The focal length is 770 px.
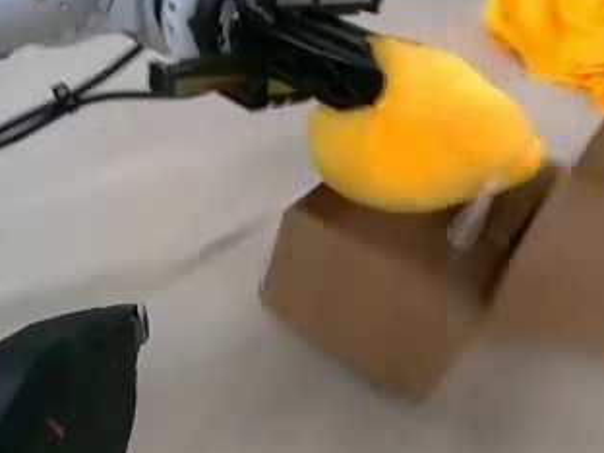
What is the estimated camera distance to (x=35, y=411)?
6.9 centimetres

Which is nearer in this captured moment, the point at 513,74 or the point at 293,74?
the point at 293,74

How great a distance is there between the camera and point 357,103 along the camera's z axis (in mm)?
299

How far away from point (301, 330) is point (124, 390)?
9.97 inches

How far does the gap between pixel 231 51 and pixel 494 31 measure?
0.479m

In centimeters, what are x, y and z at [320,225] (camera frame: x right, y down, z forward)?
(0.8, 0.0, 32.2)

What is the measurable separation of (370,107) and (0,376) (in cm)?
24.0

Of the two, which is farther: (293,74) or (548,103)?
(548,103)

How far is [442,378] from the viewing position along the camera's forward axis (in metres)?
0.324

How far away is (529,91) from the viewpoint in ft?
2.109

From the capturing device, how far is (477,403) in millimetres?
316

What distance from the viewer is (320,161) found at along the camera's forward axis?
0.316m

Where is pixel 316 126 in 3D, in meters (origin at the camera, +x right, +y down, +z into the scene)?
(0.006, -0.040, 0.316)

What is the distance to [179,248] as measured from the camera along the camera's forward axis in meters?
0.416

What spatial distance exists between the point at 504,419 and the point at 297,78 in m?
0.163

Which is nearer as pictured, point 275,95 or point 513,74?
point 275,95

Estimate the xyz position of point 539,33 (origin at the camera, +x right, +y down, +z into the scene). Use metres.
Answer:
(0.213, -0.174, 0.687)

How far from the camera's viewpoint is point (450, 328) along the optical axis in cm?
30.2

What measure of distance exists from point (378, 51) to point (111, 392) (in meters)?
0.241

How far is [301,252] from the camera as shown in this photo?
33.2cm

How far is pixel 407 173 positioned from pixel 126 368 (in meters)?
0.214
